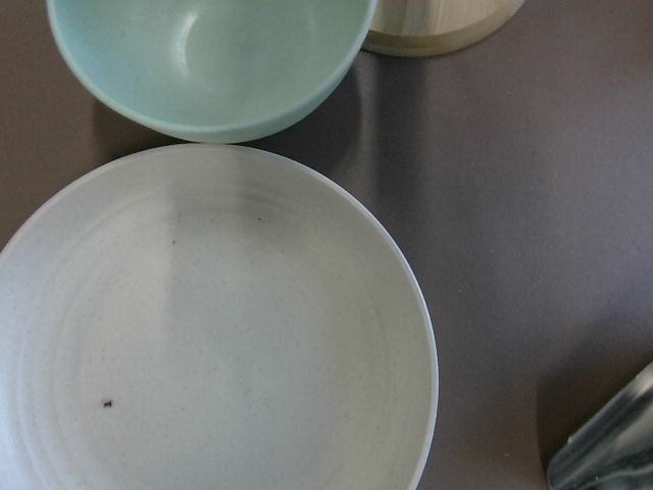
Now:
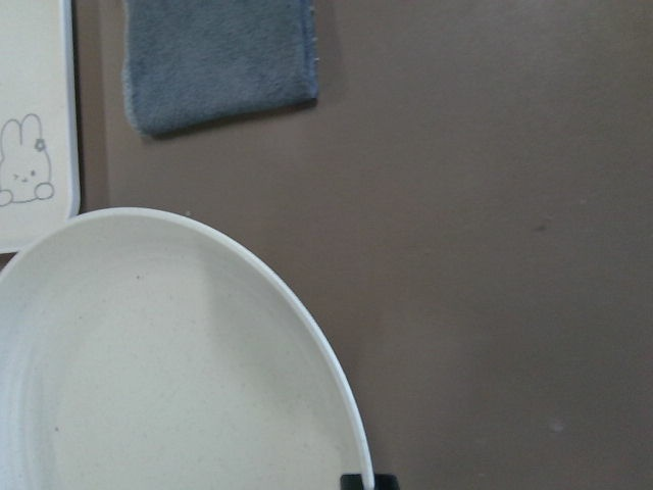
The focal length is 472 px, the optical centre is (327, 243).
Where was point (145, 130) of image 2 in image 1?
out of view
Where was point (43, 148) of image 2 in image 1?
out of view
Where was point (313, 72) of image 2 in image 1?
out of view
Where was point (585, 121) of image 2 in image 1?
out of view
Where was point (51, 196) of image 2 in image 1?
out of view
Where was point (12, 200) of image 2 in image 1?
out of view
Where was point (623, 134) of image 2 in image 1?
out of view
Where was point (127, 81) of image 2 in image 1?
out of view
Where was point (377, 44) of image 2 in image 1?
out of view
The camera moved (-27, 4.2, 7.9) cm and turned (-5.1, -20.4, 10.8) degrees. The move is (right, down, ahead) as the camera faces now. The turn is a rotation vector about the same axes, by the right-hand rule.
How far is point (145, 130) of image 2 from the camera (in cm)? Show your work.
Match in image 1: out of view, so can't triangulate
Depth ≈ 29.5 cm
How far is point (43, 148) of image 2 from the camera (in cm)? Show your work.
Match in image 1: out of view, so can't triangulate
Depth ≈ 33.5 cm
